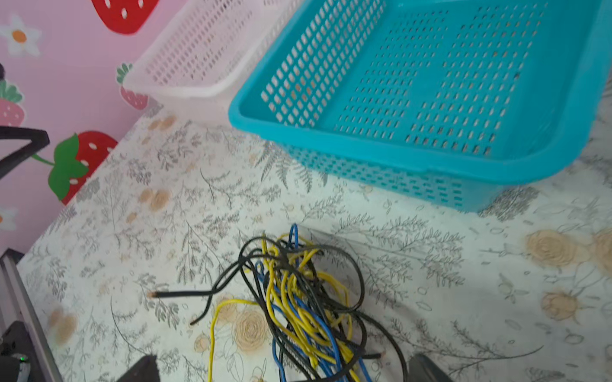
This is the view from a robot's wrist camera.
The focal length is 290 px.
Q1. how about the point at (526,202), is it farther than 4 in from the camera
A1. yep

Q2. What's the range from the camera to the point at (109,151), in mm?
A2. That's 631 mm.

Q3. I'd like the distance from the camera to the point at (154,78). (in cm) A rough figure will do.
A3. Somewhere near 48 cm.

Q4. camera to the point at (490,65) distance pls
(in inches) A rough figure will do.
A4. Approximately 13 in.

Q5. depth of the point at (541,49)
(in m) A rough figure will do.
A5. Around 0.32 m.

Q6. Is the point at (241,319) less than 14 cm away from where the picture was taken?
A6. nope

